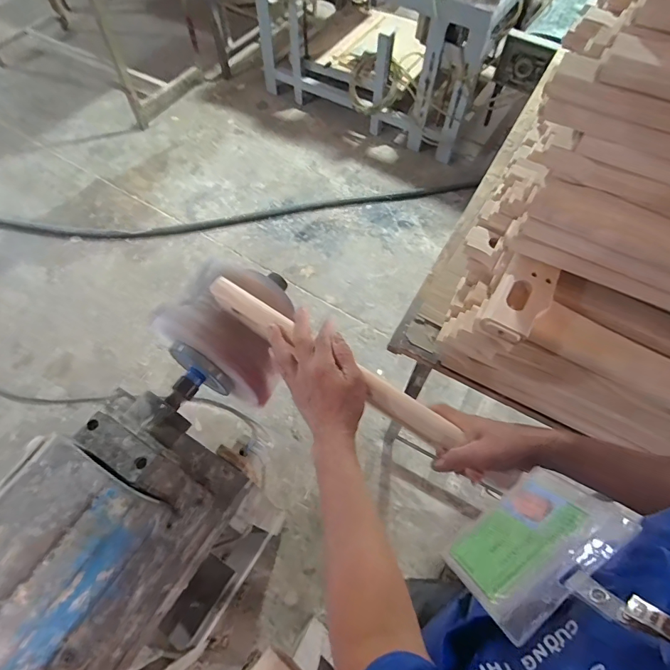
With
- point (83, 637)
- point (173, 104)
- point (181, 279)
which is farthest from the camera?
point (173, 104)

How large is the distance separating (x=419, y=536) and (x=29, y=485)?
1159 millimetres

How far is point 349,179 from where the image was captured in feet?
7.153

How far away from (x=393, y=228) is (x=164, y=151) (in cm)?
129.7

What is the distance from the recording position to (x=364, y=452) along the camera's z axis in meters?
1.485

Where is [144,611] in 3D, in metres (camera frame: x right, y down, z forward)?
(-0.277, 0.402, 0.602)

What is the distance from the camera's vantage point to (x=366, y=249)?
1.942 m

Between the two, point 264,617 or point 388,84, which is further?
point 388,84

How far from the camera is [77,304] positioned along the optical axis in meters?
1.778

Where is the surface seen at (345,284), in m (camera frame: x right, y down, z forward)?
(0.046, -0.226, 1.838)

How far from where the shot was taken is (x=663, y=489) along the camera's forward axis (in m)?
0.428

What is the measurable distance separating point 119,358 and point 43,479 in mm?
1218

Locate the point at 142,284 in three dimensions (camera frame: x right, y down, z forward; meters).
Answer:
(-0.838, -0.221, 1.800)

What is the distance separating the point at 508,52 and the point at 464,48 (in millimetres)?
398

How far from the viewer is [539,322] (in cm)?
61.2

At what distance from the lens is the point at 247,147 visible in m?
2.267

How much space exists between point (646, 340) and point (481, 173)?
194.9 centimetres

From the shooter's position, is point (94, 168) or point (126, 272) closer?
point (126, 272)

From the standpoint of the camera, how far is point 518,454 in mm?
483

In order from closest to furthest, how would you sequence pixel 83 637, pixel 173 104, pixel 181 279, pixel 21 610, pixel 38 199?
1. pixel 21 610
2. pixel 83 637
3. pixel 181 279
4. pixel 38 199
5. pixel 173 104

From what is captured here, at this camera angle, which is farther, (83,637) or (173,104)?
(173,104)

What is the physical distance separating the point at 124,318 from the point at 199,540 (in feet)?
4.236

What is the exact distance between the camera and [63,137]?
87.02 inches
